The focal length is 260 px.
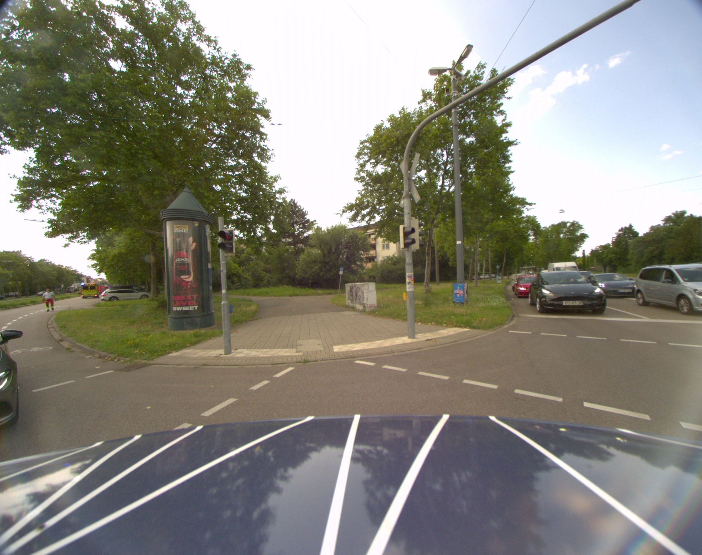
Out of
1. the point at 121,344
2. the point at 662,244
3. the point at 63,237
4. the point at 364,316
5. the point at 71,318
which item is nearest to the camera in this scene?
the point at 121,344

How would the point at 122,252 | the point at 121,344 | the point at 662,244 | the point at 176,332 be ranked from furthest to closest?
the point at 662,244 → the point at 122,252 → the point at 176,332 → the point at 121,344

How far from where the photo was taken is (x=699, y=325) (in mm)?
7062

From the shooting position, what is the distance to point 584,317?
9.12m

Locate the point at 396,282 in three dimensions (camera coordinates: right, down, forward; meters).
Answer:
(7.88, 0.93, 44.72)

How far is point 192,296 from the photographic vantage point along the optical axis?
9692 mm

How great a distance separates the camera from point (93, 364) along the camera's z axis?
21.3 ft

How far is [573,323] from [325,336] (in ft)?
26.9

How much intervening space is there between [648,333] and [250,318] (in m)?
14.5

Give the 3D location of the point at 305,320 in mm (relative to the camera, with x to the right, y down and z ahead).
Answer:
(-2093, 1963, 12117)

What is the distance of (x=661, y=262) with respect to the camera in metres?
46.7

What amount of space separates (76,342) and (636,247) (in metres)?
78.2

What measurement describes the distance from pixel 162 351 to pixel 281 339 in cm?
303

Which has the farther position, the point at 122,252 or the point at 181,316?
the point at 122,252

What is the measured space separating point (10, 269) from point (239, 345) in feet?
331

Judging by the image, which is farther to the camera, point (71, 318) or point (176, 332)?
point (71, 318)

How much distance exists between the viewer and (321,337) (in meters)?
8.18

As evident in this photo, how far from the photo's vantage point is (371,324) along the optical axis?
995 centimetres

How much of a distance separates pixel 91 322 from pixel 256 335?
9.55m

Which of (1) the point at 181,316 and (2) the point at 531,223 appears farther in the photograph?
(2) the point at 531,223

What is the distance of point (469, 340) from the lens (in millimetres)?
6823

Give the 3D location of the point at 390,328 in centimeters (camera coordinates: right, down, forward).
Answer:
(140, 178, 909)

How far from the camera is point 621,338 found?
6226mm
